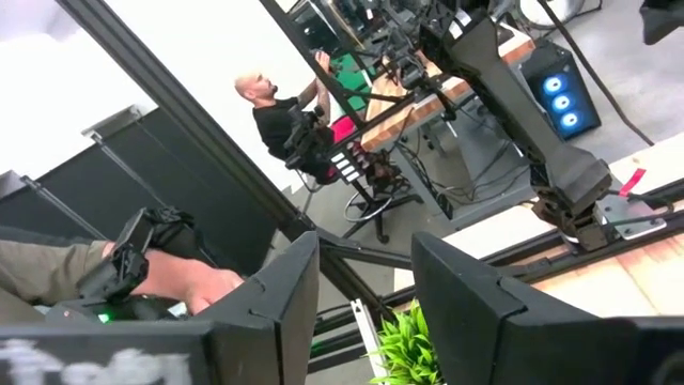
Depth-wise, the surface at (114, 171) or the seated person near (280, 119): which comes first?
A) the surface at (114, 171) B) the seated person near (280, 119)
B) the seated person near (280, 119)
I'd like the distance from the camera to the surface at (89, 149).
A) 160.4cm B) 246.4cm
B) 246.4cm
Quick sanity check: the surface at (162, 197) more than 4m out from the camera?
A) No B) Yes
A) No
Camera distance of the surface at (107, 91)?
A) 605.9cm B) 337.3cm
B) 337.3cm
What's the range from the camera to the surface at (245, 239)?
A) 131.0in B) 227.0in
A) 131.0in
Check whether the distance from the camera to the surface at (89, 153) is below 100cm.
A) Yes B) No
B) No
